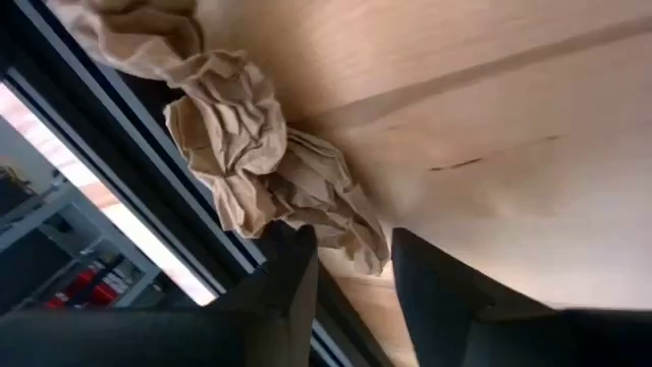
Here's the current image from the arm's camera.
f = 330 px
1. What is the depth value of the surface at (x=161, y=16), in cm?
Approximately 8.4 cm.
2. what is distance between the surface at (x=161, y=16) and the surface at (x=576, y=155)
Use cm.
Roughly 10.4 cm.
3. Compare the surface at (x=229, y=300) with the surface at (x=571, y=276): which one is closer to the camera?
Going with the surface at (x=229, y=300).
4. Is the surface at (x=576, y=155) less than 5.4 cm from the camera? Yes or no?
No.
